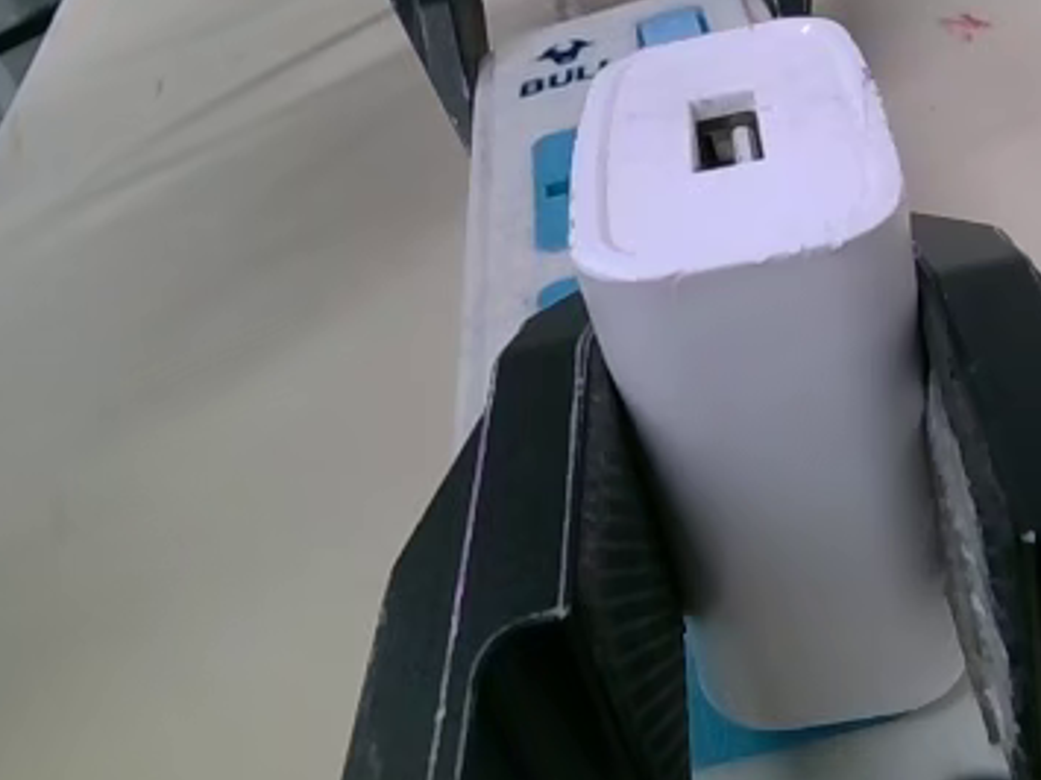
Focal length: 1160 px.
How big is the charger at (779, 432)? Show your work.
True size ~ 5.5 cm
Opposite edges: (701, 40), (838, 721)
Size in pixels = sqrt((838 - 701)**2 + (721 - 40)**2) = 695 px
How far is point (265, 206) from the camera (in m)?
0.271
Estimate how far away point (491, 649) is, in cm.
6.2
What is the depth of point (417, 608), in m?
0.065
